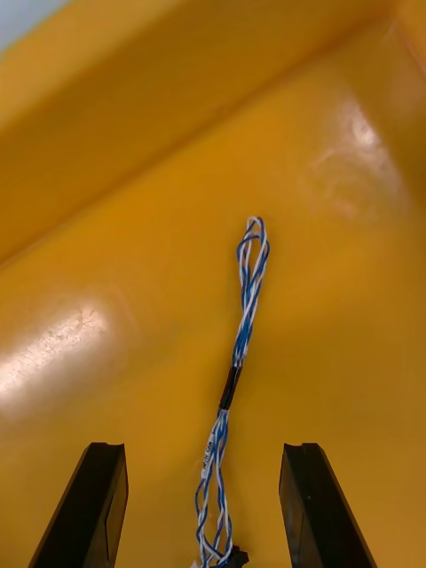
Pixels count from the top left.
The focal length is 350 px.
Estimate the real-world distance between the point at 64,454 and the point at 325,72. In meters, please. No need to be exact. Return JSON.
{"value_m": 0.20}

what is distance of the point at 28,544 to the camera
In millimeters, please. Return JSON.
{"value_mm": 167}

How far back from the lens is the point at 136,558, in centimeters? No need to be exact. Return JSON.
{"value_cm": 16}

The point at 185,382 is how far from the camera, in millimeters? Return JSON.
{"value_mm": 155}

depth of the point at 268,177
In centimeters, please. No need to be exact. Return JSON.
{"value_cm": 15}

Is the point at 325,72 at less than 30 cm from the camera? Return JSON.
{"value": true}

